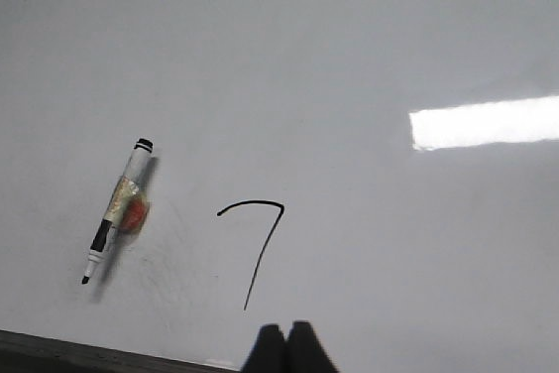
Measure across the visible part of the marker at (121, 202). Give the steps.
Real span ≈ 13.6 cm
Edges: (83, 284), (150, 142)
Span in pixels = sqrt((150 - 83)^2 + (284 - 142)^2) = 157 px
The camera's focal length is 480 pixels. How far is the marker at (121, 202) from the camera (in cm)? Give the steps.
Distance = focal length * real span / span in pixels = 480 * 13.6 / 157 = 41.6 cm
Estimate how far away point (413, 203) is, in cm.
34.1
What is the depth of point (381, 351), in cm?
32.0
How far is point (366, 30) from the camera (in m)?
0.40
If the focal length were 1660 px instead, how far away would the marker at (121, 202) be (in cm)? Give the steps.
Distance = focal length * real span / span in pixels = 1660 * 13.6 / 157 = 143.8 cm
